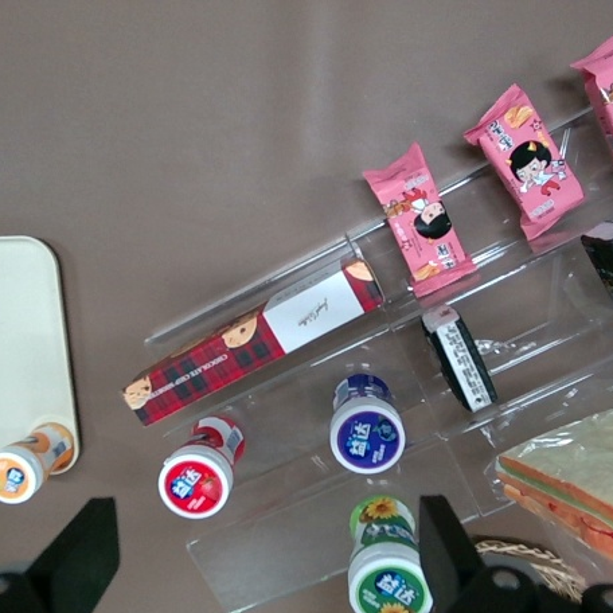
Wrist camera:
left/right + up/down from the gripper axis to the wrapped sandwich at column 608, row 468 19.8 cm right, 5.8 cm down.
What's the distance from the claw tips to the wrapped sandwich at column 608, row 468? 26.1 cm.
